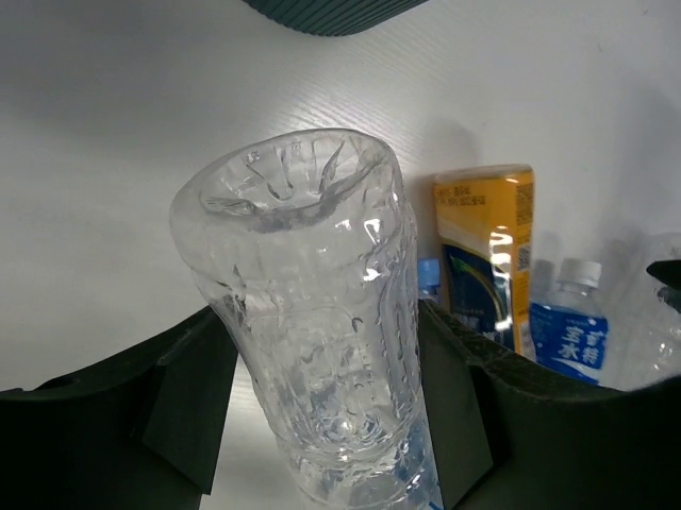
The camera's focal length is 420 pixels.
> Would you say the spot at (56, 354) lies more than 0.17 metres from where the camera is?
(A) No
(B) Yes
B
> The spot at (446, 70) — depth?
(A) 0.416 metres
(B) 0.296 metres
B
> Which one is less deep in the scene, the spot at (608, 354) or the spot at (537, 40)?
(A) the spot at (537, 40)
(B) the spot at (608, 354)
A
> Now determine: the spot at (202, 419) or the spot at (54, 147), which is farther from the camera?
(A) the spot at (54, 147)
(B) the spot at (202, 419)
A
